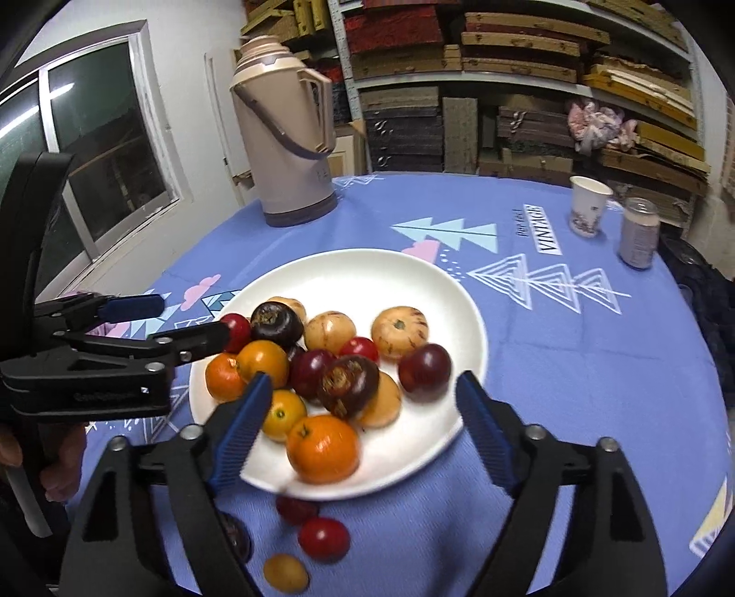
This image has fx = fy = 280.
| depth of the spot at <229, 426> | 7.9 centimeters |
| estimated depth of the spot at <159, 146> | 98.1 centimeters |
| the spot at <381, 344> depth from viewpoint | 21.6 centimeters |
| the spot at <593, 200> vs the spot at <318, 522> closest | the spot at <318, 522> |
| direct distance the spot at <141, 208>–the spot at <593, 200> | 164.3 centimeters |
| the spot at <306, 89> camera distance | 38.6 centimeters |
| distance the spot at <159, 146> to the spot at <318, 522> | 160.4 centimeters |
